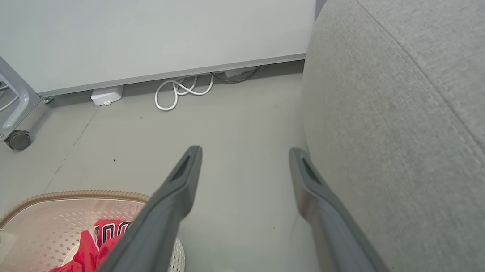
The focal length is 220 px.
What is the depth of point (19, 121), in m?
0.660
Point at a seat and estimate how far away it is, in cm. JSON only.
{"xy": [410, 116], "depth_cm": 13.6}
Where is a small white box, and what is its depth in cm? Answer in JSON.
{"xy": [106, 96], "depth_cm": 74.4}
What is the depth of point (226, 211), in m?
0.450
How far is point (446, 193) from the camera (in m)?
0.107
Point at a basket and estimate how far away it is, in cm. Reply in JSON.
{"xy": [74, 194], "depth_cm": 33.1}
